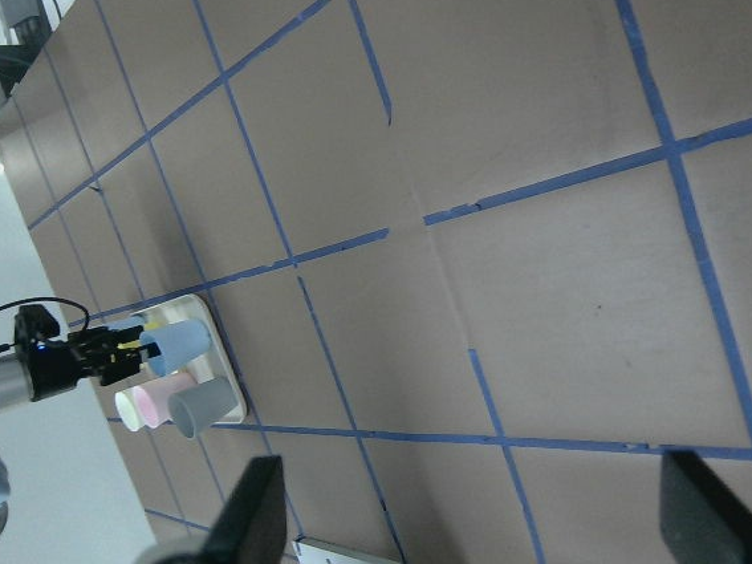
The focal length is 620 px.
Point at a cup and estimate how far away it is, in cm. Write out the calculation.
Location: (200, 405)
Endpoints: (193, 387), (211, 422)
Size in the image = √((211 − 193)² + (422 − 387)²) = 39 px
Real size ≈ 5.7 cm
Distance from the camera = focal length × real size / size in the image = 620 × 5.7 / 39 = 90.6 cm
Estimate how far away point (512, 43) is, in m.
0.482
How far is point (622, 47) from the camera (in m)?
0.421
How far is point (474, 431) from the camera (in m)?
0.643
